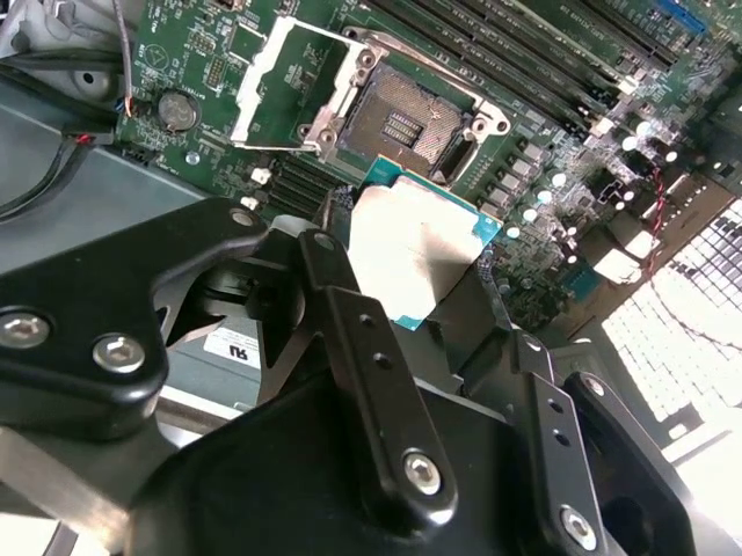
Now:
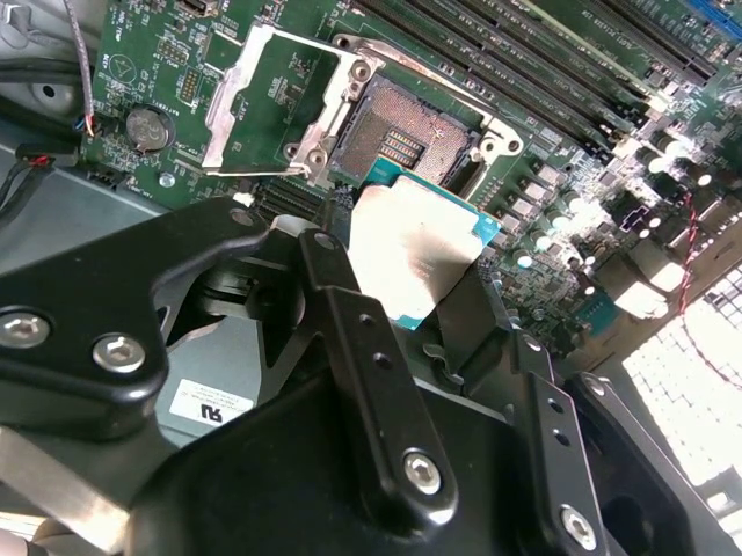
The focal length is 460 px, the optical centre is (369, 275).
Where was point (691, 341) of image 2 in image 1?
[663, 303]
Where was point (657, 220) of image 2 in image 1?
[631, 194]
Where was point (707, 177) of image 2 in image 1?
[674, 154]
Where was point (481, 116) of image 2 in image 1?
[473, 99]
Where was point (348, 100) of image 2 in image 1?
[355, 85]
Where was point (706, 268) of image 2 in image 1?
[674, 236]
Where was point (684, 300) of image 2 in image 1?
[655, 265]
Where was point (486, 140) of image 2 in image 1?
[477, 121]
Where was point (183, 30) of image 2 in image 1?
[211, 23]
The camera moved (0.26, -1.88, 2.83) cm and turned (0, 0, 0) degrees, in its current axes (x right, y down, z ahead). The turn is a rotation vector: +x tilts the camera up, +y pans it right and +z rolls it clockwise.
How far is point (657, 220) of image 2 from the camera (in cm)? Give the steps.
Same point in image 1: (631, 194)
Lens distortion: small
Corrected for the turn = (631, 194) rotated by (0, 0, 0) degrees = (631, 194)
Disparity in x = 631 - 657 = -26 px
Pixels from centre = 631 - 369 = 262 px
Depth = (focal length * move right - pixels from centre * move ahead) / disparity = (460 * 0.26 - 262 * 2.83) / (-26) = (119.6 - 741.46) / (-26) = -621.86 / (-26) = 23.9 cm
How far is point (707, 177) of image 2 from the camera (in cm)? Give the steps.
Same point in image 1: (674, 154)
Lens distortion: small
Corrected for the turn = (674, 154) rotated by (0, 0, 0) degrees = (674, 154)
Disparity in x = 674 - 707 = -33 px
Pixels from centre = 674 - 369 = 305 px
Depth = (focal length * move right - pixels from centre * move ahead) / disparity = (460 * 0.26 - 305 * 2.83) / (-33) = (119.6 - 863.15) / (-33) = -743.55 / (-33) = 22.5 cm
